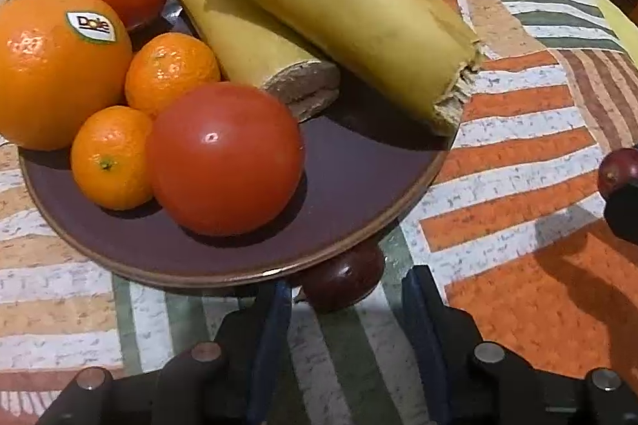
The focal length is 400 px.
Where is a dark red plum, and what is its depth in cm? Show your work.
Pixel: (343, 280)
Edge pixels: (305, 299), (384, 261)
Apparent span = √((384 − 305)² + (299 − 261)²) = 88 px
Actual span ≈ 2.7 cm
Depth = focal length × actual span ÷ apparent span = 400 × 2.7 ÷ 88 = 12.3 cm
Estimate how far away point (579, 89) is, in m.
0.191
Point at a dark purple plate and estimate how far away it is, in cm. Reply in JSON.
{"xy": [369, 174], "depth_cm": 13.5}
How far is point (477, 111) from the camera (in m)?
0.168
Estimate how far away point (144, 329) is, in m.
0.106
